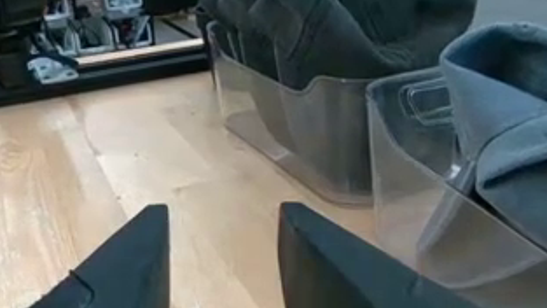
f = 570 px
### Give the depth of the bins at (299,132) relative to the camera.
Around 48.3cm

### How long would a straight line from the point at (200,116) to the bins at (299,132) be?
Around 19.2cm

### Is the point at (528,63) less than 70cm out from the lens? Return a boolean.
True

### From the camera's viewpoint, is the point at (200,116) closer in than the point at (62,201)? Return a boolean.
False

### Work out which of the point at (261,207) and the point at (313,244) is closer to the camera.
The point at (313,244)

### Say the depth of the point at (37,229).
Around 42.3cm

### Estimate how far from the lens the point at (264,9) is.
Around 47.3cm

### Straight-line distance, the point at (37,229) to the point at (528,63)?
Around 34.9cm

